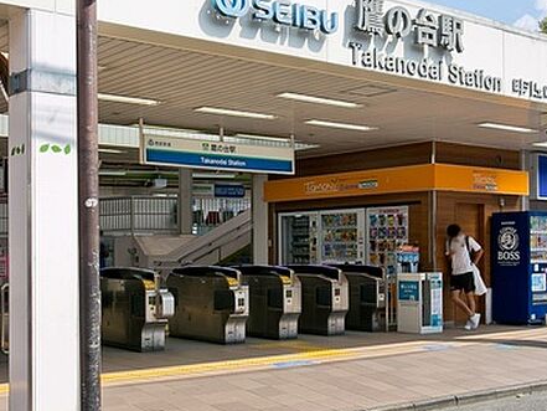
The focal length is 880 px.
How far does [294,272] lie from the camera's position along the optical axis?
14.1m

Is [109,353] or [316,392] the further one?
[109,353]

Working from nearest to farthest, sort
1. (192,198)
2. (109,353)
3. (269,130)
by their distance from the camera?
(109,353), (269,130), (192,198)

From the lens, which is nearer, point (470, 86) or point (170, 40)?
point (170, 40)

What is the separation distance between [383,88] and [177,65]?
2.53 m

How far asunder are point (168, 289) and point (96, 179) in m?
7.00

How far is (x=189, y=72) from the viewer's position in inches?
367

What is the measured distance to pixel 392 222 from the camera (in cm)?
1566

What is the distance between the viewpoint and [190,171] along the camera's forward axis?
70.0 feet

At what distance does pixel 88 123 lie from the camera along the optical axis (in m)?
6.16

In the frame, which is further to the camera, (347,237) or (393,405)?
(347,237)

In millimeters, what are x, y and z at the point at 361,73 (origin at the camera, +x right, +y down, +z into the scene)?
(917, -1369, 9072)

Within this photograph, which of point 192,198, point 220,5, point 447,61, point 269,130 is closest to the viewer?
point 220,5

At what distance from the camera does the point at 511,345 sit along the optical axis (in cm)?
1250

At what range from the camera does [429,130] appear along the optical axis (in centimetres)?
1382

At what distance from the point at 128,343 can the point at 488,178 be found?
23.2 feet

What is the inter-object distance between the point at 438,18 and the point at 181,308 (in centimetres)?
641

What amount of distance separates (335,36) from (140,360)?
4.94 meters

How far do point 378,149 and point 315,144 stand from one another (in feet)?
3.83

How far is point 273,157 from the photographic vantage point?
1330cm

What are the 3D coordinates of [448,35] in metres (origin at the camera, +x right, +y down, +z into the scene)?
(1.93, -1.88, 9.55)

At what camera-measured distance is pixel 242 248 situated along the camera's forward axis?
22.3 meters

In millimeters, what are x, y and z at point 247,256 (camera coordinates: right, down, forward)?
(-652, 1287, 22325)
